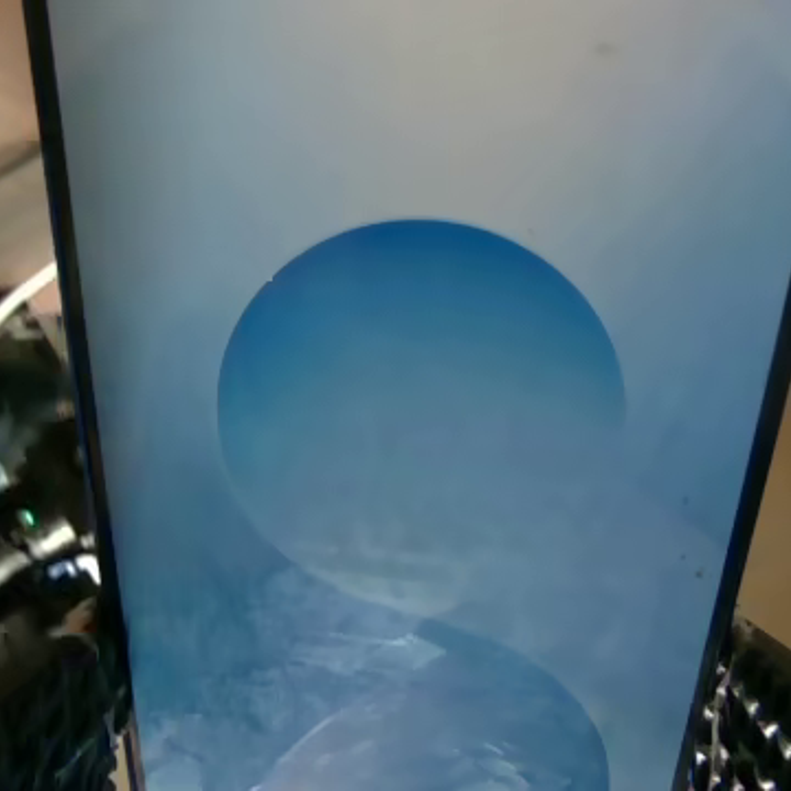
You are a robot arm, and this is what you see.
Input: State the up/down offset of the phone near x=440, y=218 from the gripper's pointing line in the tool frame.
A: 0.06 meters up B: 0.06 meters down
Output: A
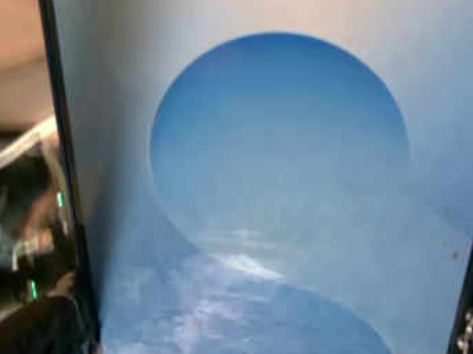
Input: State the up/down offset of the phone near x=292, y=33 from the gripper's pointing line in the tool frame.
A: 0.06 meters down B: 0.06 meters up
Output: B
